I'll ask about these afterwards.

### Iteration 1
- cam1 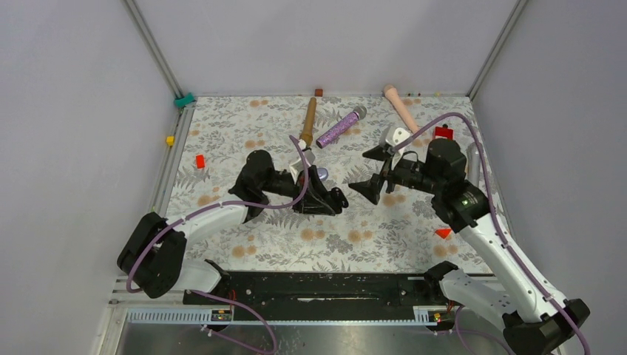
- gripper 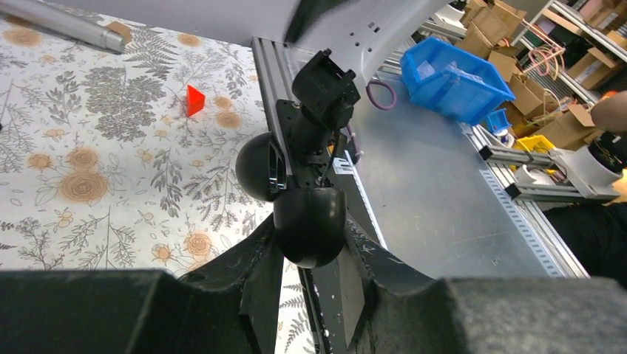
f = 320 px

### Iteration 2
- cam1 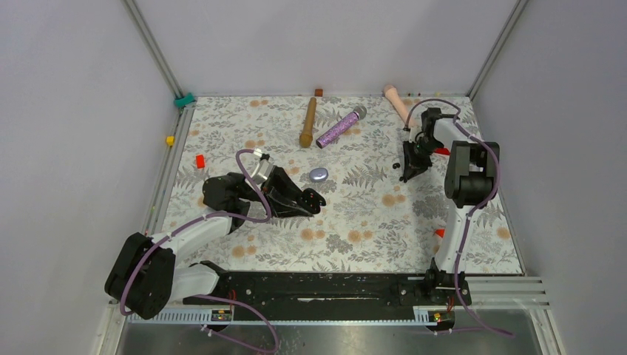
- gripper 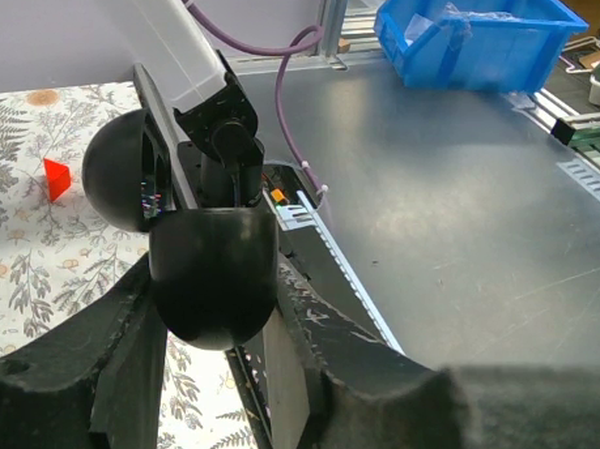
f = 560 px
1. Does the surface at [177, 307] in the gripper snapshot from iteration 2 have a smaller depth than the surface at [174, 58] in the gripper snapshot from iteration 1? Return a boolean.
true
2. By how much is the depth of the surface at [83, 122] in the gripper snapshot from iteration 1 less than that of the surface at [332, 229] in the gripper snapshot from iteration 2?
7 inches
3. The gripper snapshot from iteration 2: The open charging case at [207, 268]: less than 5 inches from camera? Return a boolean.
true
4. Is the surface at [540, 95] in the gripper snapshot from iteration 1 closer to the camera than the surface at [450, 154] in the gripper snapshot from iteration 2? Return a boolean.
false
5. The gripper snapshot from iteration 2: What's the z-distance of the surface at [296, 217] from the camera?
23 inches
